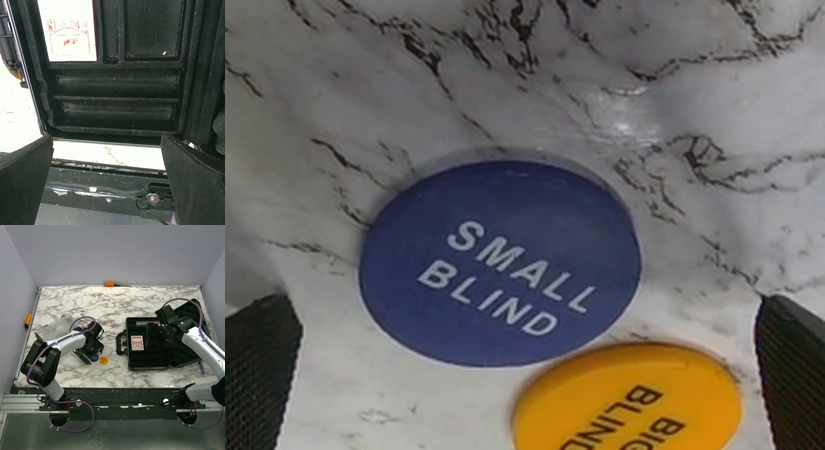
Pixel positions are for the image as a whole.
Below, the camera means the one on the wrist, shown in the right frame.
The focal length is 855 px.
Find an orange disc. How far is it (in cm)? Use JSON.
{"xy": [626, 413], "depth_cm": 17.6}
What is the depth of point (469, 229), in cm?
13.8
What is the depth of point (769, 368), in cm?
14.0
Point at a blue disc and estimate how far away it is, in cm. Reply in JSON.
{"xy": [500, 262], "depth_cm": 14.3}
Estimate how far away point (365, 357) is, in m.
0.16
